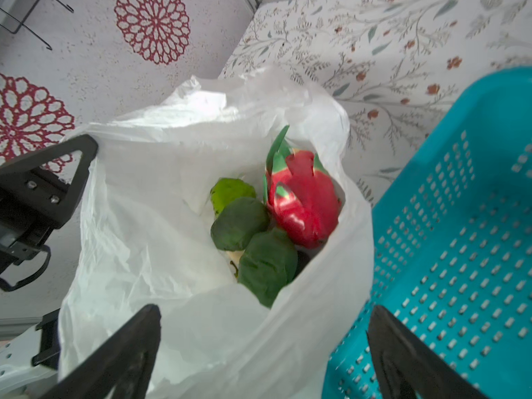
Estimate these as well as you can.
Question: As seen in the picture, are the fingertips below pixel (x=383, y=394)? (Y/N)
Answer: N.

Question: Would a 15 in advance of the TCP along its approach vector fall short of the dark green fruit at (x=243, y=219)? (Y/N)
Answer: N.

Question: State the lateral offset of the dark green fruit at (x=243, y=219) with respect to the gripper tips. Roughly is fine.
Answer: 1 in to the left, approximately.

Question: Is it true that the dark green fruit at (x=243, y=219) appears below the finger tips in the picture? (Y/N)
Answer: N.

